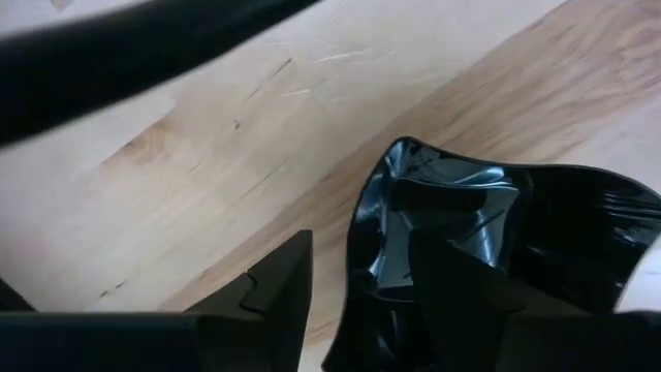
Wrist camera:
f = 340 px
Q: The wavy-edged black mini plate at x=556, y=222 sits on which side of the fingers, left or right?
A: Right
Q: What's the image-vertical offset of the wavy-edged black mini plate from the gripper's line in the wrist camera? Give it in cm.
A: Up 1.0 centimeters
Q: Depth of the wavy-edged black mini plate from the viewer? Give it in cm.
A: 10.5 centimeters
